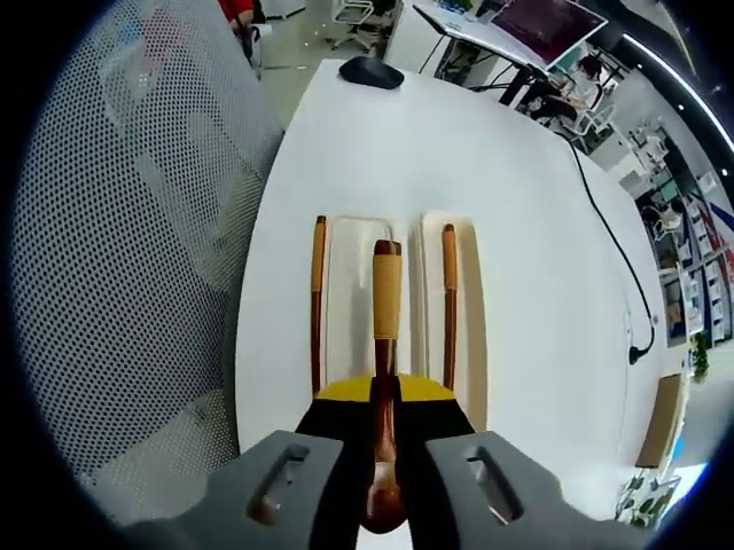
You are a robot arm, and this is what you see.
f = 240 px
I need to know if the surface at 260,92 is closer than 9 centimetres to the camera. No
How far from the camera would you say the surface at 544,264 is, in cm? 24.6 centimetres
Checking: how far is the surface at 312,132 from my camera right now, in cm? 23.5 centimetres
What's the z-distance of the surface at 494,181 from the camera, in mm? 271 millimetres
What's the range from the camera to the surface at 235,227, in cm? 18.2 centimetres
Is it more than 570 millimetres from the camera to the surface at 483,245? No
